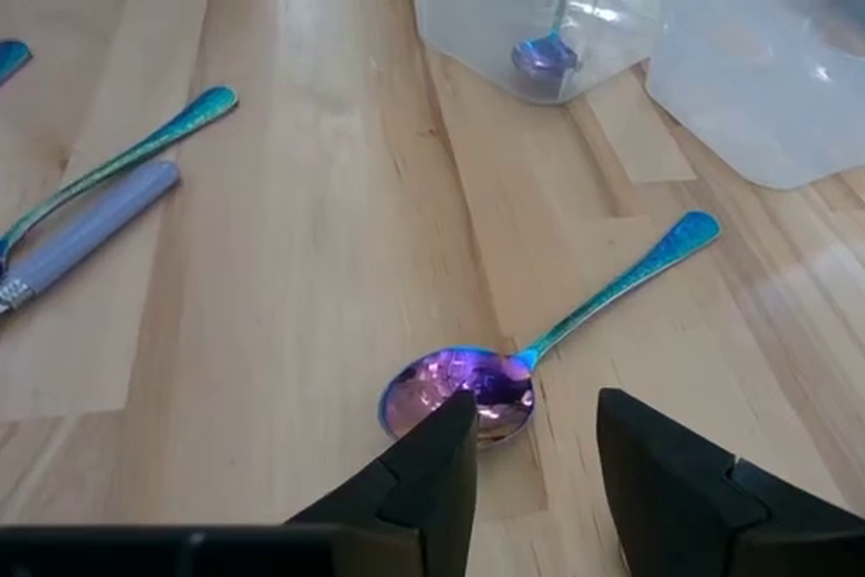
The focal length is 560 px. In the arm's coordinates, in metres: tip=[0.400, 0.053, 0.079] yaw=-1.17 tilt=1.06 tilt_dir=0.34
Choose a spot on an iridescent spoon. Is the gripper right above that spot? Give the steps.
Iridescent spoon: at (471, 369)
Where the gripper would land: (491, 562)
Offset right in the picture ≈ -0.011 m
Offset up in the picture ≈ 0.054 m
Picture right, in the arm's axes = (cos(yaw), sin(yaw)) = (cos(-1.17), sin(-1.17)) = (0.390, -0.921)
Picture up, in the arm's axes = (-sin(yaw), cos(yaw)) = (0.921, 0.390)
Move = offset right × picture right + offset up × picture up = -0.011 × (0.390, -0.921) + 0.054 × (0.921, 0.390) = (0.045, 0.031) m
New position = tip + move = (0.400, 0.053) + (0.045, 0.031) = (0.445, 0.084) m
Length of the move = √(0.045² + 0.031²) = 0.055 m
Lined up (within 0.02 m)? 0.055 ≥ 0.02, so no
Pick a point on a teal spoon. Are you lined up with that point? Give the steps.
Teal spoon: at (7, 54)
Where the gripper would land: (491, 562)
Offset right in the picture ≈ -0.274 m
Offset up in the picture ≈ 0.253 m
Picture right, in the arm's axes = (cos(yaw), sin(yaw)) = (cos(-1.17), sin(-1.17)) = (0.390, -0.921)
Picture up, in the arm's axes = (-sin(yaw), cos(yaw)) = (0.921, 0.390)
Move = offset right × picture right + offset up × picture up = -0.274 × (0.390, -0.921) + 0.253 × (0.921, 0.390) = (0.126, 0.351) m
New position = tip + move = (0.400, 0.053) + (0.126, 0.351) = (0.526, 0.404) m
Length of the move = √(0.126² + 0.351²) = 0.373 m
Lined up (within 0.02 m)? 0.373 ≥ 0.02, so no
